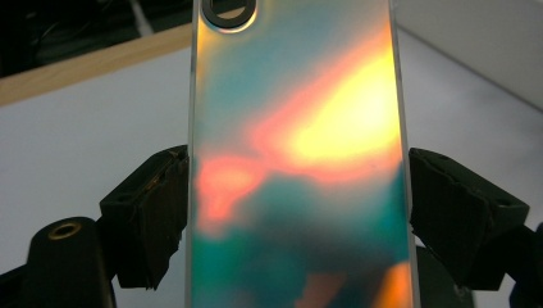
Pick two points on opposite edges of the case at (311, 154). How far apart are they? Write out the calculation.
True size ≈ 6.5 cm
Edges: (188, 154), (406, 154)
Apparent size = 406 - 188 = 218 px
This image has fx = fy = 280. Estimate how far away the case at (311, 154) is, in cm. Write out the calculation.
Distance = focal length × true size / apparent size = 280 × 6.5 / 218 = 8.3 cm
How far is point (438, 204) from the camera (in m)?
0.08
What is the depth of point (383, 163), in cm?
8.2
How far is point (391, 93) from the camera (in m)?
0.08
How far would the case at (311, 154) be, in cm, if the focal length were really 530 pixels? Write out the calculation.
Distance = focal length × true size / apparent size = 530 × 6.5 / 218 = 15.8 cm
